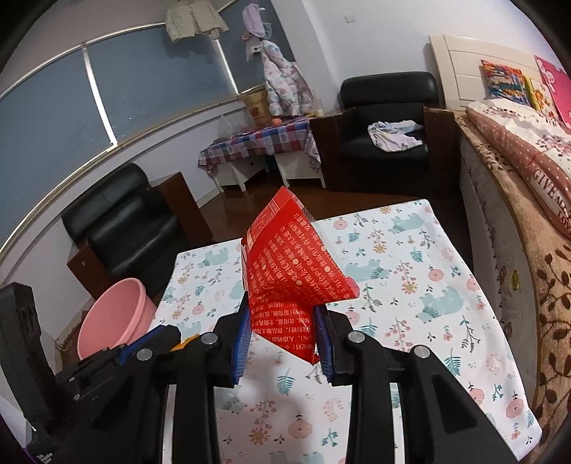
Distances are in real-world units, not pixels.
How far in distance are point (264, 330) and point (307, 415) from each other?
0.141 m

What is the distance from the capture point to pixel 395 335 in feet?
0.652

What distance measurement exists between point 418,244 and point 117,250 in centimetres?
148.8

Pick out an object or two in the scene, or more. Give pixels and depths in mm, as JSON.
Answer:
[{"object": "red wrapper", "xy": [289, 278], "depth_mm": 94}]

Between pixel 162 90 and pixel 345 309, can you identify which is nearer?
pixel 345 309

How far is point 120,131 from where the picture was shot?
4.261ft

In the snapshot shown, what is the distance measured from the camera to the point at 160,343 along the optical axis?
0.448 ft

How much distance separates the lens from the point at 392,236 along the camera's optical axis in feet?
1.034

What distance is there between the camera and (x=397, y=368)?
6.1cm

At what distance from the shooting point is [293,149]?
1477 mm

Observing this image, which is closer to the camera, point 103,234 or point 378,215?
point 378,215

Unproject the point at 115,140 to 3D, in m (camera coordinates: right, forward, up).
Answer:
(-1.402, 1.292, 0.852)

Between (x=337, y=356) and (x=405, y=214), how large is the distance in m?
0.339

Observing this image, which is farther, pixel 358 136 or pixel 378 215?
pixel 358 136

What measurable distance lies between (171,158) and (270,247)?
6.965 feet

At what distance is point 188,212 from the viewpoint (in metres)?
1.281

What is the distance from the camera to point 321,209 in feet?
4.561

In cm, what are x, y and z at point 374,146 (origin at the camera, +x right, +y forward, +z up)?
(52.4, 110.6, 55.4)
